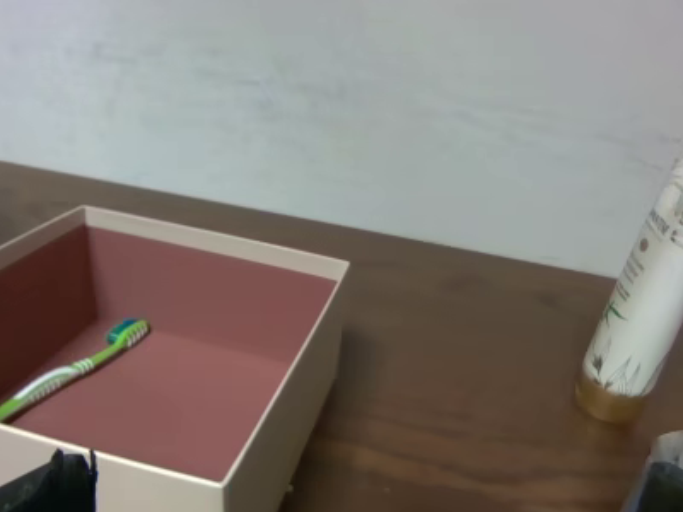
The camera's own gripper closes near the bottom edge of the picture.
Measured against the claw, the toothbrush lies left.
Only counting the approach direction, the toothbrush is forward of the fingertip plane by 11 inches.
